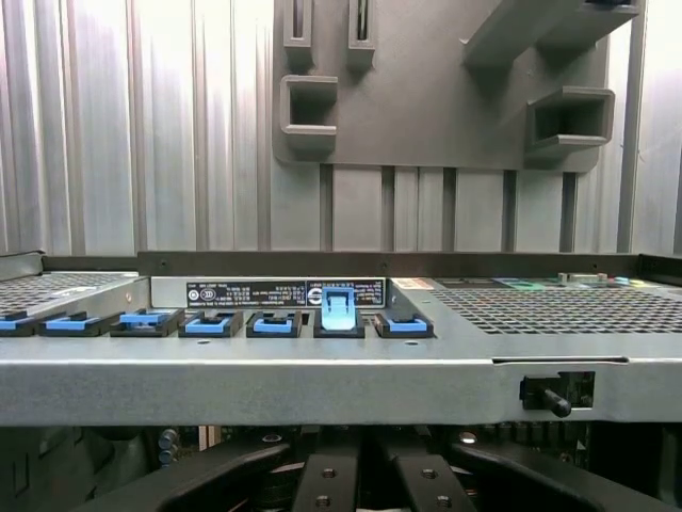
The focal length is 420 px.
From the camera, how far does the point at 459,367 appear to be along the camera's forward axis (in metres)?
0.105

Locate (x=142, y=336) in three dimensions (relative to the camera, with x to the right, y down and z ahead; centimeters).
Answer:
(-5.8, 2.2, 12.3)

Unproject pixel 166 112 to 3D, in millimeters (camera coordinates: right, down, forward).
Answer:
(-107, -92, 257)

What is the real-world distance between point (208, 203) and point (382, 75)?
133mm

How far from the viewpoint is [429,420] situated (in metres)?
0.105

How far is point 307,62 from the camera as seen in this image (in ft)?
0.810

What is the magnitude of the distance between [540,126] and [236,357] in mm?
238

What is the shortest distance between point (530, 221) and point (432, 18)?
141mm

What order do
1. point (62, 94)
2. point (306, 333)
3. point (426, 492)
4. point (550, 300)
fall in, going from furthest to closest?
point (62, 94) → point (550, 300) → point (306, 333) → point (426, 492)

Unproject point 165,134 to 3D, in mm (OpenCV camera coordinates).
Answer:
(-108, -78, 258)

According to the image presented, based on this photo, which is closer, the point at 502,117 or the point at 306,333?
the point at 306,333

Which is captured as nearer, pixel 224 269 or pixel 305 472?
pixel 305 472

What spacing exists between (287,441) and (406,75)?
22.9cm

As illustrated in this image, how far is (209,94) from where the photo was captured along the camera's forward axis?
0.257 m

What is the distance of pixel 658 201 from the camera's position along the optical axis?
0.907ft

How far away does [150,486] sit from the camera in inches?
3.13

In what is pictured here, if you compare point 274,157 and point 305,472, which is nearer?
point 305,472

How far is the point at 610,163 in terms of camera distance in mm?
274

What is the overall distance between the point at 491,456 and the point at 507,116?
228 mm

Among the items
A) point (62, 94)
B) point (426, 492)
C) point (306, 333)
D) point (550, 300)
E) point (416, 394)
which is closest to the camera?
point (426, 492)

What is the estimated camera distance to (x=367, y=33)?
0.231 metres

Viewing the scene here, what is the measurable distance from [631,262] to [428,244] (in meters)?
0.128

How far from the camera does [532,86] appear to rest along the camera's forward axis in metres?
0.261
